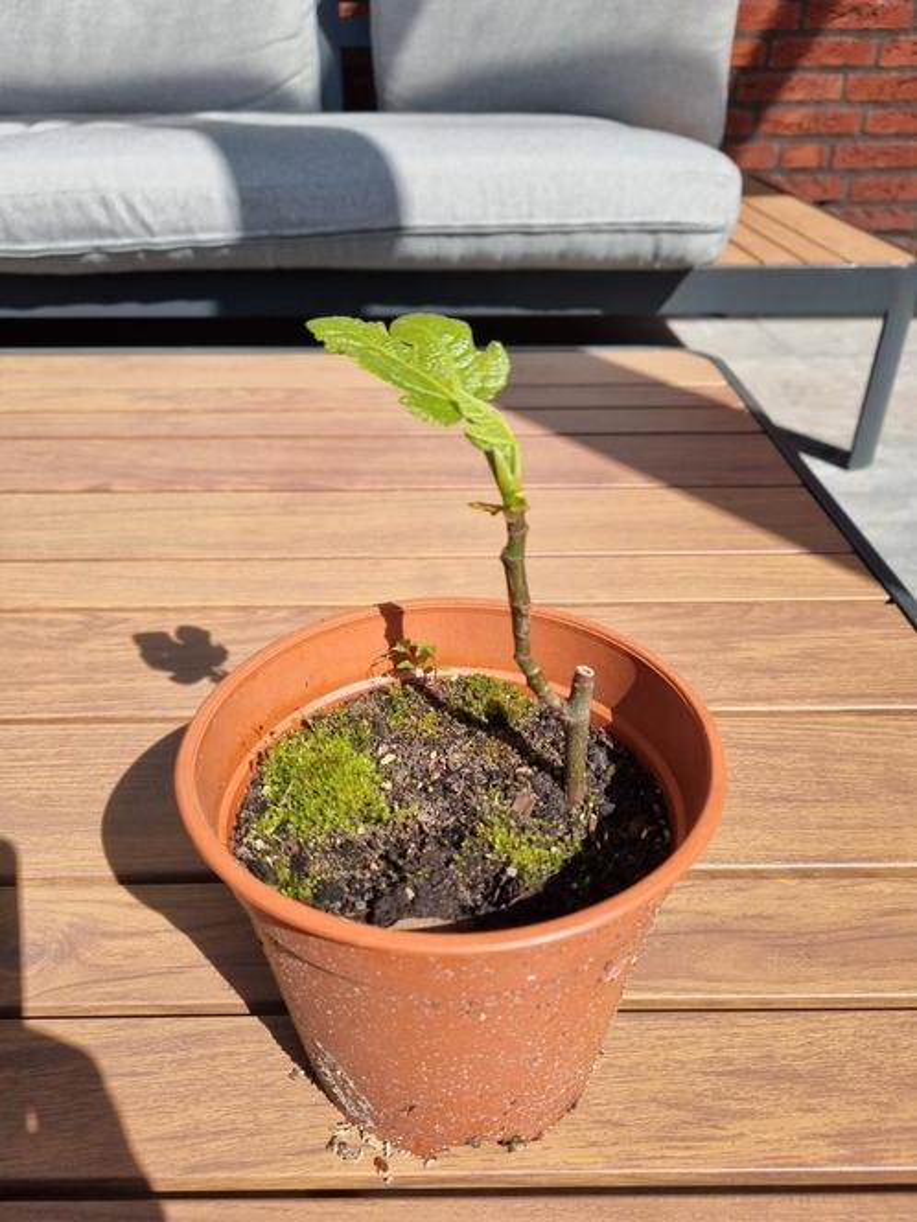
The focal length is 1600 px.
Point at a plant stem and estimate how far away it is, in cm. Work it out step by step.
Position in the image: (534, 672)
Opposite edges: (505, 507), (579, 805)
Span in the image = √((579 − 505)² + (805 − 507)²) = 307 px
True span ≈ 10.1 cm
Distance from the camera = focal length × true span ÷ span in the image = 1600 × 10.1 ÷ 307 = 52.6 cm
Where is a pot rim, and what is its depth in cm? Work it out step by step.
Position in the image: (433, 937)
Opposite edges: (183, 816), (720, 808)
Span in the image = √((720 − 183)² + (816 − 808)²) = 537 px
True span ≈ 15.9 cm
Distance from the camera = focal length × true span ÷ span in the image = 1600 × 15.9 ÷ 537 = 47.4 cm
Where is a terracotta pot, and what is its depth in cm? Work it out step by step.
Position in the image: (442, 987)
Opposite edges: (437, 600), (464, 1141)
Span in the image = √((464 − 437)² + (1141 − 600)²) = 542 px
True span ≈ 17.4 cm
Distance from the camera = focal length × true span ÷ span in the image = 1600 × 17.4 ÷ 542 = 51.4 cm
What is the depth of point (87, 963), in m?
0.591
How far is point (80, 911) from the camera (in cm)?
61.1
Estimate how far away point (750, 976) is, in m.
0.591
